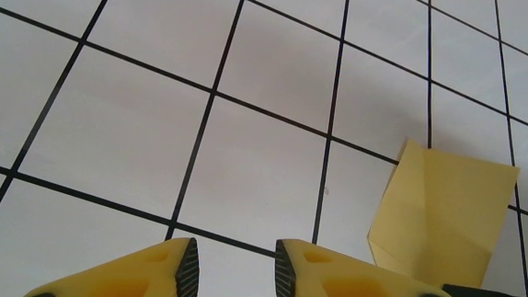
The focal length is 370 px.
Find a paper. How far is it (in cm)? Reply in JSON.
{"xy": [441, 214], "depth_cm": 29.6}
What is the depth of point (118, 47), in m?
0.262
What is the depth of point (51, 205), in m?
0.212
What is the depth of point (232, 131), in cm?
26.7
